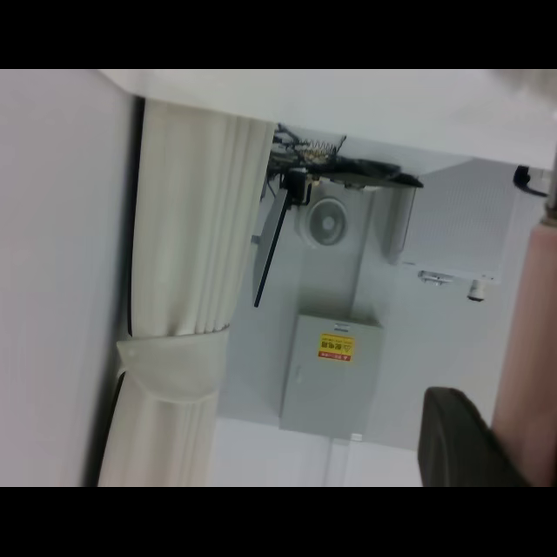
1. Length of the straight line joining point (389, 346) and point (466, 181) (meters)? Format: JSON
{"answer_m": 1.01}
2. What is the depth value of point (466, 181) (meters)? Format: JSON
{"answer_m": 2.89}
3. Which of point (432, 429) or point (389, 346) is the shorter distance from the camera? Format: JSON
{"answer": "point (432, 429)"}
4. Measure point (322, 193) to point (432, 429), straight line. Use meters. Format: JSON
{"answer_m": 2.77}
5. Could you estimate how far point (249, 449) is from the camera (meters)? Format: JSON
{"answer_m": 3.16}
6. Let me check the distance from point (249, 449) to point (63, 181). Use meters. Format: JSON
{"answer_m": 2.85}
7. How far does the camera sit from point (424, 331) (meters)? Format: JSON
{"answer_m": 3.09}
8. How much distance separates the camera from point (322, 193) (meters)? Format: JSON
{"answer_m": 2.83}
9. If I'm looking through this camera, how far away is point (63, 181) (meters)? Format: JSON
{"answer_m": 0.53}
